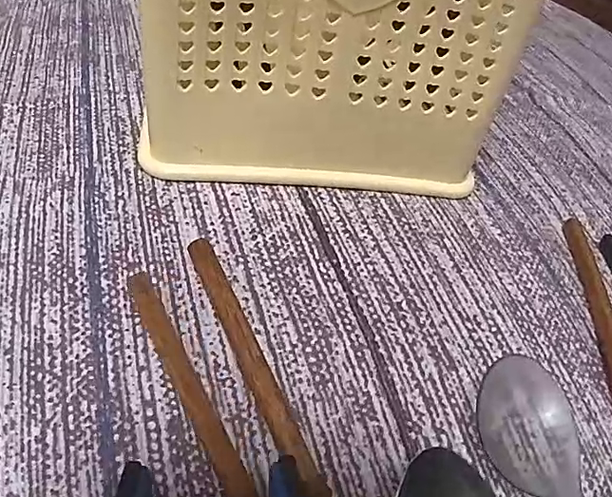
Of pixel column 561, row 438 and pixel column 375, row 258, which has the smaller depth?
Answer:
Pixel column 561, row 438
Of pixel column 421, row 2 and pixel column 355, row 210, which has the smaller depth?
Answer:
Pixel column 421, row 2
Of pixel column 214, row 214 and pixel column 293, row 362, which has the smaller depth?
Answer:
Pixel column 293, row 362
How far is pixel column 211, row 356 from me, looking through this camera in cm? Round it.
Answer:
Around 15 cm
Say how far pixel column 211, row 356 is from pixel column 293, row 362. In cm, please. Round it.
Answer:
Around 2 cm
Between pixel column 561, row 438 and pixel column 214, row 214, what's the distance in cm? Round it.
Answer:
Around 13 cm
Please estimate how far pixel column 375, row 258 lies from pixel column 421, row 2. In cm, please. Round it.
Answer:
Around 9 cm
